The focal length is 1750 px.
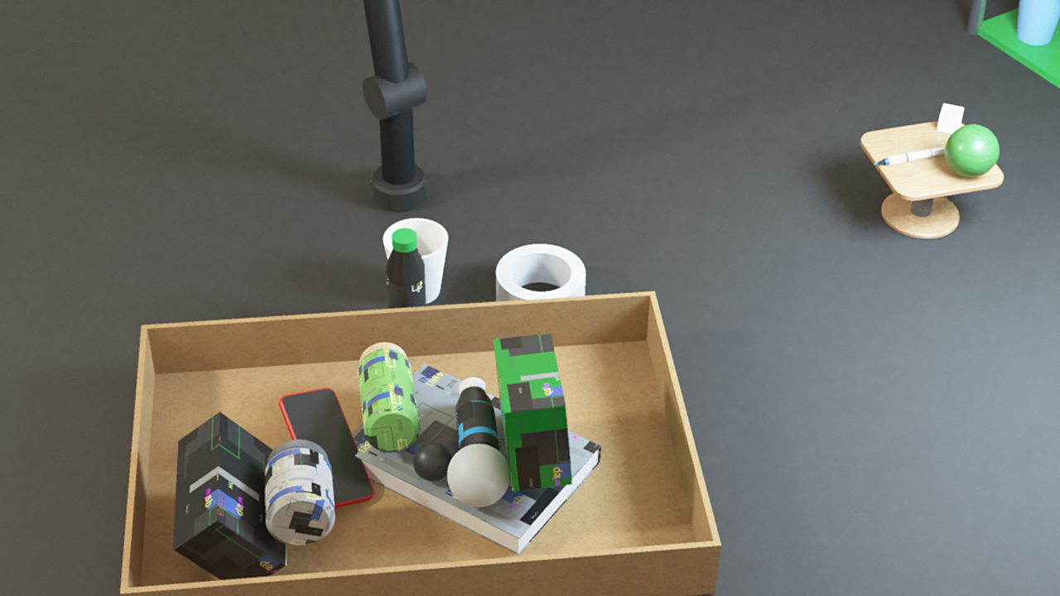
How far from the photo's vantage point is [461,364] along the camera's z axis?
2.082m

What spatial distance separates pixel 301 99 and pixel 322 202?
9.69 inches

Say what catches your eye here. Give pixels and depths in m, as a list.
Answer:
- jar [387, 398]: 1.895 m
- ball [431, 461]: 1.873 m

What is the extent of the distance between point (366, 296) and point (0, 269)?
0.467m

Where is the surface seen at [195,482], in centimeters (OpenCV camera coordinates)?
(-34.4, 19.0, 180.2)

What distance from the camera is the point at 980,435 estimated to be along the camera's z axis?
2006 millimetres

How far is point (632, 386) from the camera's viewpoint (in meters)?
2.058

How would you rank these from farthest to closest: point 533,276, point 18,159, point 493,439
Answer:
point 18,159 → point 533,276 → point 493,439

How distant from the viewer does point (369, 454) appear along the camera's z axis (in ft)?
6.335

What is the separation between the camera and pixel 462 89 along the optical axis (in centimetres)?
253.1

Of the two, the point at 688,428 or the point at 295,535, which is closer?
the point at 295,535

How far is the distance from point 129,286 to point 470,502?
60.2cm

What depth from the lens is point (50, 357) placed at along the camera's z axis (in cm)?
208.8

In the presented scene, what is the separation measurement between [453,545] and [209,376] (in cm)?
39.4

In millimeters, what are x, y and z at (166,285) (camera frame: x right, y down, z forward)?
(-455, -15, 2190)

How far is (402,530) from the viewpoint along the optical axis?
74.10 inches

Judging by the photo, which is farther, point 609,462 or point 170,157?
point 170,157

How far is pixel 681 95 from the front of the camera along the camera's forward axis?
8.288 feet
